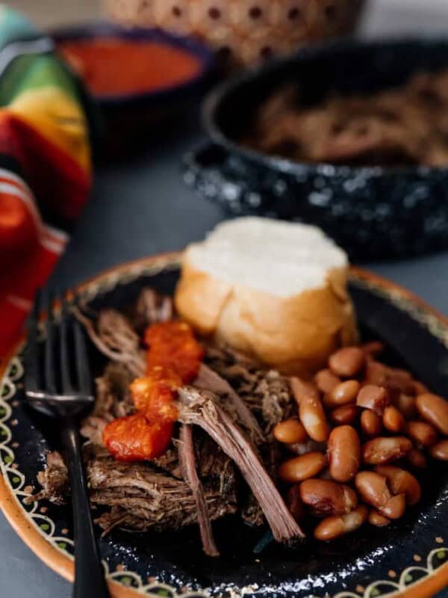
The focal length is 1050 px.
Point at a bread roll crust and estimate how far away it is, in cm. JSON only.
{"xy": [270, 318], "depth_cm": 44.4}
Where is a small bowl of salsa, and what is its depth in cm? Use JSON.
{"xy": [135, 72], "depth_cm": 65.9}
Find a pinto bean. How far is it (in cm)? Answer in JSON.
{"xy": [310, 410], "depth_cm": 39.6}
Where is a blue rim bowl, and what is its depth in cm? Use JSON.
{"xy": [148, 37], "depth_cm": 67.8}
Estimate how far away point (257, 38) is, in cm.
64.5
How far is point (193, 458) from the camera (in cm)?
38.3
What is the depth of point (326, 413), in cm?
40.7
